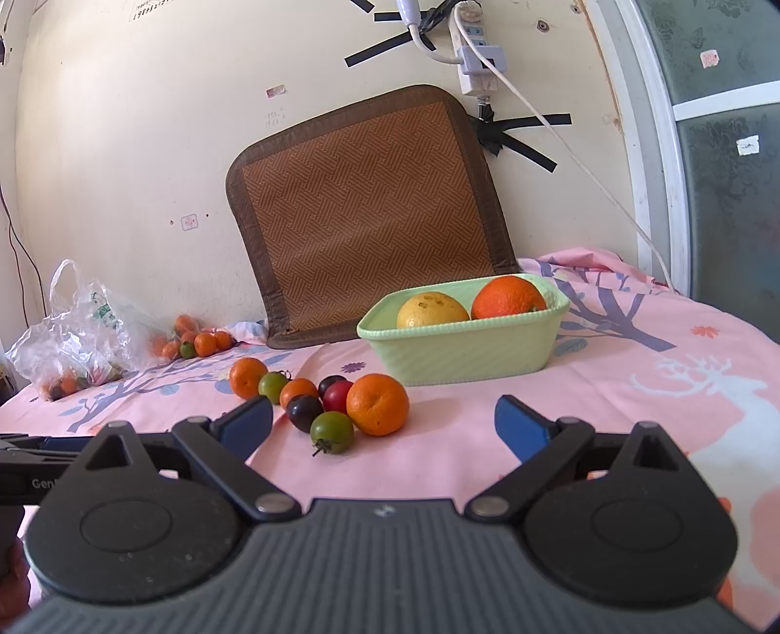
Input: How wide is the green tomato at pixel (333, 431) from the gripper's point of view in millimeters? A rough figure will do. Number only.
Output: 28
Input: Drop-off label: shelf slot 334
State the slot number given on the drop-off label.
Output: The drop-off label gives shelf slot 334.
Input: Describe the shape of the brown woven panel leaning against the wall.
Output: It is a flat, roughly rectangular panel with rounded corners.
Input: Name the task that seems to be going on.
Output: Picking up and sorting produce
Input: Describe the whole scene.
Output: A gripper is open over a pink patterned cloth where a cluster of small round produce sits beside a light green container holding two fruits. A brown woven panel leans against a pale wall behind them, with a clear plastic bag to the left. A power strip and cords are fixed to the wall with black tape.
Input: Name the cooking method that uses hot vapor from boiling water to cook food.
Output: Steaming
